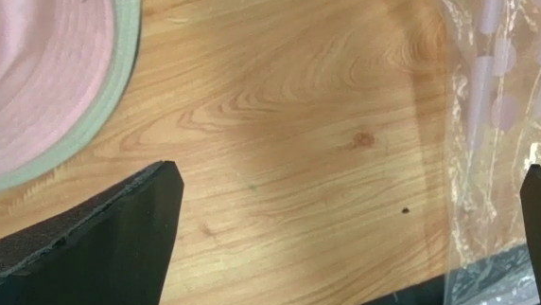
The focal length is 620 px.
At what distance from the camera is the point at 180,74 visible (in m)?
0.454

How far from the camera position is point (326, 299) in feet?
1.519

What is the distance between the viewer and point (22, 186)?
45.7 centimetres

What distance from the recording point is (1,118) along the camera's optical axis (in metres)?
0.395

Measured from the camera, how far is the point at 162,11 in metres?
0.452

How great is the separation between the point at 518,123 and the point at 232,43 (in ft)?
0.716

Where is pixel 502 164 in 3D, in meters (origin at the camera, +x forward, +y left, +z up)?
(0.449, -0.176, -0.010)

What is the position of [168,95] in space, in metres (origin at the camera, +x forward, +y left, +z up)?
(0.455, 0.072, 0.042)

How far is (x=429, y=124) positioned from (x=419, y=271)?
11.2cm

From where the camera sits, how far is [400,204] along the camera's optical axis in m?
0.461

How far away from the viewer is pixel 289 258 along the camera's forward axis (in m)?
0.462

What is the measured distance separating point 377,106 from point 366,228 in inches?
3.62

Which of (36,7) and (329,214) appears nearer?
(36,7)

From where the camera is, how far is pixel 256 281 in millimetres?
462

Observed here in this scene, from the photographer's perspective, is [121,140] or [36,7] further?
[121,140]

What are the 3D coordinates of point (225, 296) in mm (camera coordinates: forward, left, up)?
(462, 31, -103)

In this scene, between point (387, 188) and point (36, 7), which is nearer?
point (36, 7)

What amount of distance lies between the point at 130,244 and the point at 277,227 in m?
0.342

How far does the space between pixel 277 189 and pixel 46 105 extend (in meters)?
0.165

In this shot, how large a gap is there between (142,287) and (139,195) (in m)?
0.019

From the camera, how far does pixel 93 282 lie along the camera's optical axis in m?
0.107
